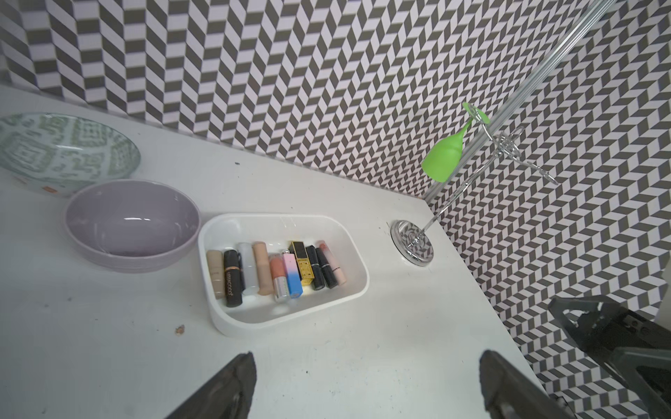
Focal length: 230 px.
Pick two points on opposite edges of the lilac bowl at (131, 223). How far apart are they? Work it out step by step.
Physical size ≈ 11.5 cm
Edges: (131, 179), (131, 272)
Size in the image = 272 − 179 = 93 px
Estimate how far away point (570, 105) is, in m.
0.670
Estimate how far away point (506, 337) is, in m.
0.672
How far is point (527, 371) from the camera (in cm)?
62.4
